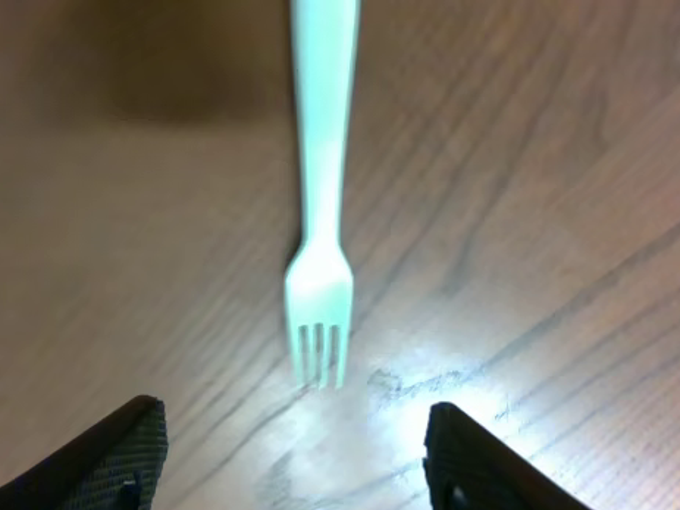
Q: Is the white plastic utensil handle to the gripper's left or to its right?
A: Right
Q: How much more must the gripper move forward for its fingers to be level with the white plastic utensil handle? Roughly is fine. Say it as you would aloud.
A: One hundred fourteen millimetres
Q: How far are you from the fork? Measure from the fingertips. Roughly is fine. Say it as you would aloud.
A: One hundred millimetres
